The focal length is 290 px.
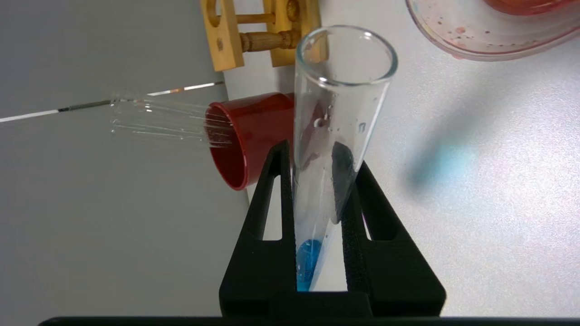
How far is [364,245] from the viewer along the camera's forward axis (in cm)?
7.9

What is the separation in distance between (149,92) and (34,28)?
0.416ft

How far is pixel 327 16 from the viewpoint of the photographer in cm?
23.8

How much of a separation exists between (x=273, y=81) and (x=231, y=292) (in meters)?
0.29

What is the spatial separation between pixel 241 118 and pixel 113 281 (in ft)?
1.07

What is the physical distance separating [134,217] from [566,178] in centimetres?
44.0

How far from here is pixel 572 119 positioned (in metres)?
0.14

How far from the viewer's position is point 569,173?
0.475 feet

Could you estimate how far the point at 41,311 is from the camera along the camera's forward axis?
14.00 inches

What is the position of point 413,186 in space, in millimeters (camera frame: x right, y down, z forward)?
(96, 20, 221)

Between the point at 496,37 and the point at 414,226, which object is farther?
the point at 414,226

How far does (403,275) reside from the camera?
7.0 centimetres

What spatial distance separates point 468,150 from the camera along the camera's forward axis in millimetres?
181

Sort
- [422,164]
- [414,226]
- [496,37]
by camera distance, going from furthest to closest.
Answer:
[414,226] → [422,164] → [496,37]

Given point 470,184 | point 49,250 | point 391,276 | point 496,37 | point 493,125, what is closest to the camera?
point 391,276

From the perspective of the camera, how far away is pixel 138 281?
0.42m

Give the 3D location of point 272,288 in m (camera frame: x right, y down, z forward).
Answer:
(-0.004, 0.030, 0.069)

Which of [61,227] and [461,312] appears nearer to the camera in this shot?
[461,312]

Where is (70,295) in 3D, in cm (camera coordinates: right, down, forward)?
(-27.7, 17.3, 37.1)

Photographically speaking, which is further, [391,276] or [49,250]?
[49,250]

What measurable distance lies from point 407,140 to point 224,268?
1.302 feet

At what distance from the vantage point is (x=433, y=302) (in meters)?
0.07

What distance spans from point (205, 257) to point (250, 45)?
1.197 feet
